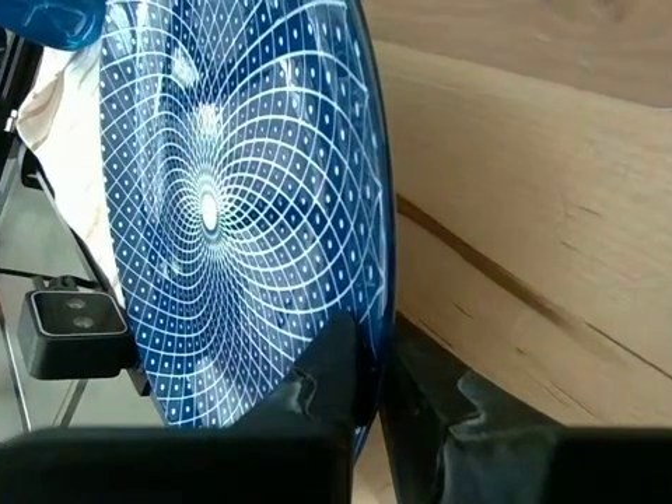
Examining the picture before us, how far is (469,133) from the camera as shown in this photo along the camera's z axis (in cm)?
14.4

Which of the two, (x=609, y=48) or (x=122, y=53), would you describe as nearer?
(x=609, y=48)

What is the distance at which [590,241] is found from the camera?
0.117 metres

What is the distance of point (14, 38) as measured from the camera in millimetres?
552

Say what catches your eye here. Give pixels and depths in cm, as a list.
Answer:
- blue patterned plate [216, 196]: 18.1 cm

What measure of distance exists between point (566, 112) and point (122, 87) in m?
0.192

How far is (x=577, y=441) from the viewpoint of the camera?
0.120ft

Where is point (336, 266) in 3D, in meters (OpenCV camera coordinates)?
(0.000, 0.004, 0.123)

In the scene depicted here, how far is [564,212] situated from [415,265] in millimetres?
47

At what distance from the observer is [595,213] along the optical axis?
0.117 meters

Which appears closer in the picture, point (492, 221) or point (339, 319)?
point (339, 319)

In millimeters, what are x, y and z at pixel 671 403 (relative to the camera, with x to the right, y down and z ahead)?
(74, 34, 101)

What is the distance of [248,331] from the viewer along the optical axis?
6.53 inches

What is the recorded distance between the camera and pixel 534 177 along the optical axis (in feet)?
0.421

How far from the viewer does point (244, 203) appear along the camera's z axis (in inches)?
6.56

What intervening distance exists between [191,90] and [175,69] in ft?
0.047

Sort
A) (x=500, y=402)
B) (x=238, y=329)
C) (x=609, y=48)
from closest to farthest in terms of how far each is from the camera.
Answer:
(x=500, y=402) → (x=609, y=48) → (x=238, y=329)

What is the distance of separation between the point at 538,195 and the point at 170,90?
155 millimetres
